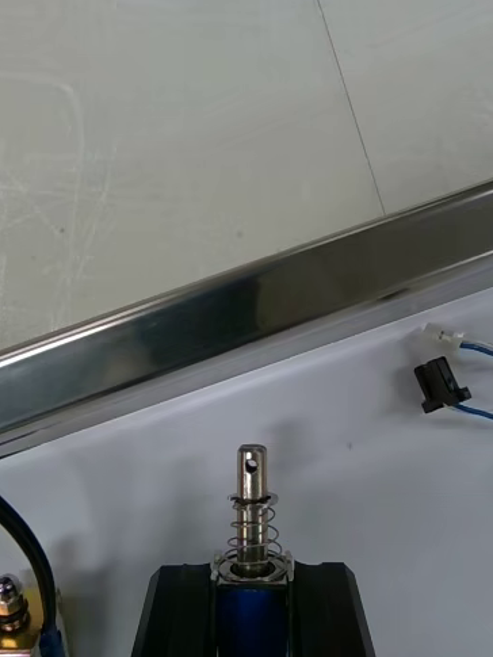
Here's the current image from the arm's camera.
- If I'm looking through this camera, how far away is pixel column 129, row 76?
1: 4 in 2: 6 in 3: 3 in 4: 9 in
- 1
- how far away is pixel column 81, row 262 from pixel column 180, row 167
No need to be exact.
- 1 in
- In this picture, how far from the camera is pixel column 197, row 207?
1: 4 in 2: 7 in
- 1
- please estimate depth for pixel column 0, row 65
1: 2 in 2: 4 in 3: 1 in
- 2
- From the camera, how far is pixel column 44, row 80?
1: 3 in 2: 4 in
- 2
